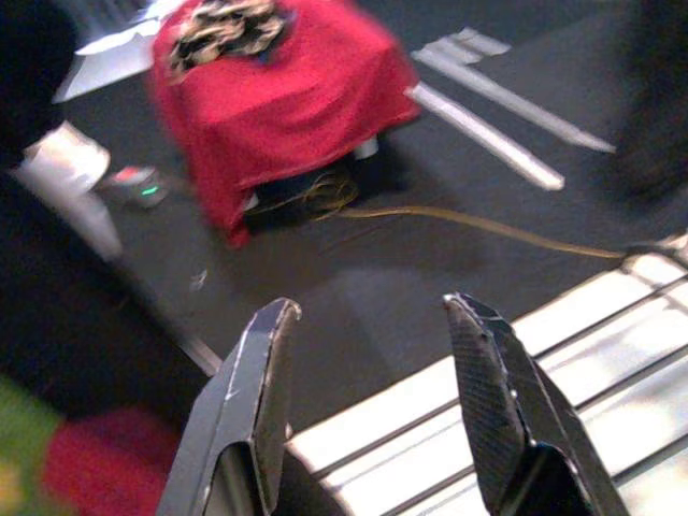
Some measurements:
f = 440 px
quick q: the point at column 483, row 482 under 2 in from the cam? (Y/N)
N

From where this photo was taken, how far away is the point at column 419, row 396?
around 83.7 cm

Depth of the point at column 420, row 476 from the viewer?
around 74.8 cm

